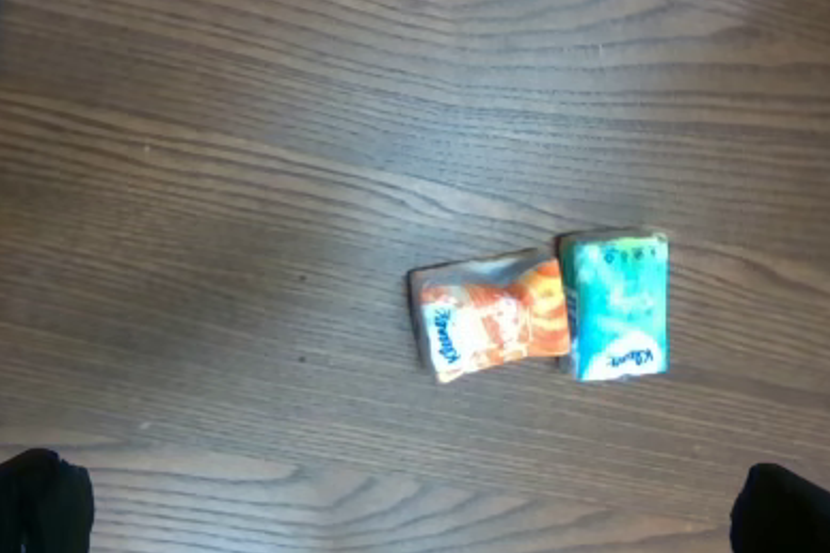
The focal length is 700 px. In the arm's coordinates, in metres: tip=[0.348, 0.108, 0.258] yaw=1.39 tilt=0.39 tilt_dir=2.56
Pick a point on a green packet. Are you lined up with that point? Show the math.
Green packet: pixel (611, 257)
Spot straight below the gripper: (321, 261)
Error right in the image ≈ 0.143 m
Error up in the image ≈ 0.005 m
Image right, in the arm's axes = (cos(yaw), sin(yaw)) = (cos(1.39), sin(1.39)) = (0.180, 0.984)
Image up, in the arm's axes = (-sin(yaw), cos(yaw)) = (-0.984, 0.180)
Move = error right × image right + error up × image up = 0.143 × (0.180, 0.984) + 0.005 × (-0.984, 0.180) = (0.021, 0.142) m
New position = tip + move = (0.348, 0.108) + (0.021, 0.142) = (0.369, 0.250) m
Distance to move = √(0.021² + 0.142²) = 0.144 m
Lined up (within 0.02 m)? 0.144 ≥ 0.02, so no
